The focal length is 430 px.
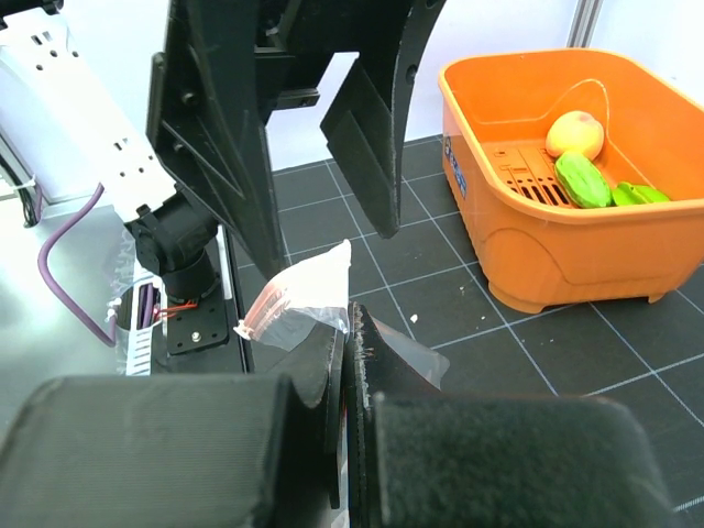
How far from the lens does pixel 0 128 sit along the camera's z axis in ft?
2.102

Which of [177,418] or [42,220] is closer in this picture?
[177,418]

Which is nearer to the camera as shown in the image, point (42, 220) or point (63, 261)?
point (63, 261)

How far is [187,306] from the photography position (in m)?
0.529

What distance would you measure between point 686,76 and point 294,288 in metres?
0.803

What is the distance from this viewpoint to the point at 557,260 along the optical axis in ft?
1.393

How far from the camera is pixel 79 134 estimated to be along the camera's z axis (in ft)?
1.317

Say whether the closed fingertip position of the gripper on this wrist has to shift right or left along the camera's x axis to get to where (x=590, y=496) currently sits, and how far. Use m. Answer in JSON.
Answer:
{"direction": "right", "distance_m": 0.019}

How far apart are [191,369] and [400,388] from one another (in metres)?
0.452

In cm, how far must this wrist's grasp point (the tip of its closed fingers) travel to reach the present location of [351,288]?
40.6

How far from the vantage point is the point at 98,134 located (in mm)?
405

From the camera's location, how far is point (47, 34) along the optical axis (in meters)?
0.375

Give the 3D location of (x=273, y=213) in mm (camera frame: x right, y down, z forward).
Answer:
(-33, -20, 177)

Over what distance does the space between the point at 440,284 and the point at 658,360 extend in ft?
0.806

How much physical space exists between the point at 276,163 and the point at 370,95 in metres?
0.582

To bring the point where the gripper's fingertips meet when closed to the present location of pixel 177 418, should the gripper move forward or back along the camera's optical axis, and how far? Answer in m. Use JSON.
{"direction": "back", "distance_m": 0.117}

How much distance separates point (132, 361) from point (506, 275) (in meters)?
0.436

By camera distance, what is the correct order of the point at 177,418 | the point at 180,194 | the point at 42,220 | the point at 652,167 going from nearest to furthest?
the point at 177,418 → the point at 180,194 → the point at 652,167 → the point at 42,220

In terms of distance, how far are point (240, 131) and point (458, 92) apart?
576 millimetres

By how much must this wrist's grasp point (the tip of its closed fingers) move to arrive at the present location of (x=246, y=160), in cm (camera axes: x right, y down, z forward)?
(-3.8, -5.7, 1.4)

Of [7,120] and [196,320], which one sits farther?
[7,120]

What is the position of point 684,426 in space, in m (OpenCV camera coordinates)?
(0.310, 0.153, 0.400)

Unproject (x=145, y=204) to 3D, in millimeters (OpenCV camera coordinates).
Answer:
(-211, -60, 435)

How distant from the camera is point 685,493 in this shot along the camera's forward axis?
0.029 metres

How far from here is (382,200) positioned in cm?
22.3

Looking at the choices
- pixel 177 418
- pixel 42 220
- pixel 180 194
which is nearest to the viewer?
pixel 177 418

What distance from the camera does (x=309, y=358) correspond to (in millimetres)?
95
